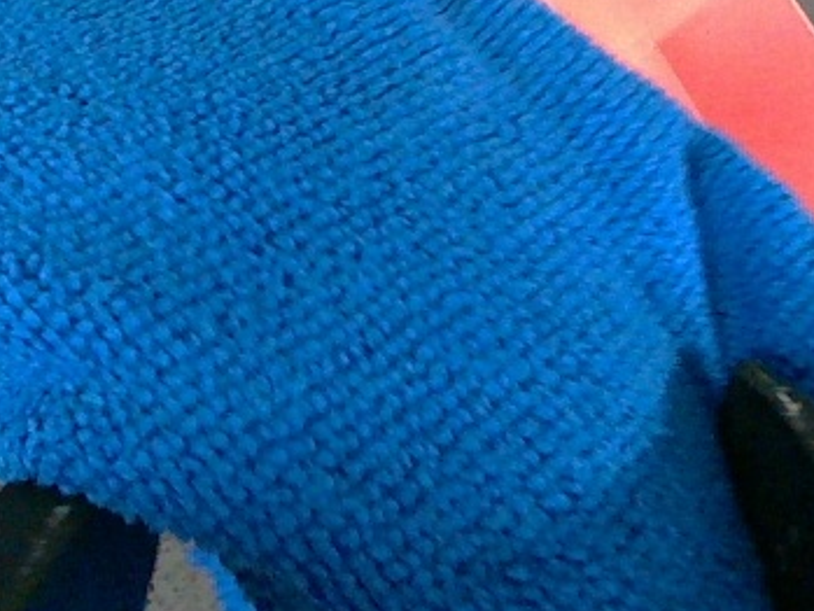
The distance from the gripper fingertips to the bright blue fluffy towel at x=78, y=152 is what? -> 1.8 inches
